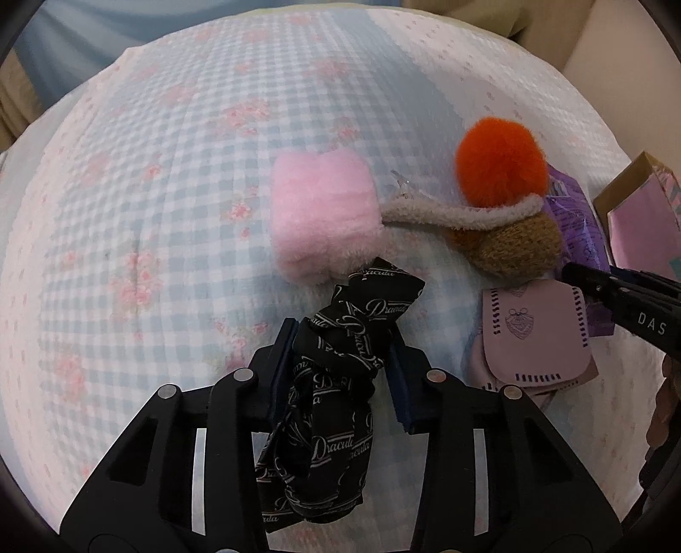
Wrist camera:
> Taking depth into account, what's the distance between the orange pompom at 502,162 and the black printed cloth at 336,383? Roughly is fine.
17 centimeters
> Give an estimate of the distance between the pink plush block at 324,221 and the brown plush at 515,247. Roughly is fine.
12 centimeters
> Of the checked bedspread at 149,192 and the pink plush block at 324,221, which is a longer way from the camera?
The checked bedspread
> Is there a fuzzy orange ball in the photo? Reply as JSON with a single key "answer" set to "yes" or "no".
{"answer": "yes"}
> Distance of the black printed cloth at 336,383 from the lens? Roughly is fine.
9 centimeters
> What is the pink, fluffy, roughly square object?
A pink plush block
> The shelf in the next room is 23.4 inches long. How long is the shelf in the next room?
The shelf in the next room is 23.4 inches long.
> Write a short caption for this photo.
Gripper holding knotted black fabric over a bed
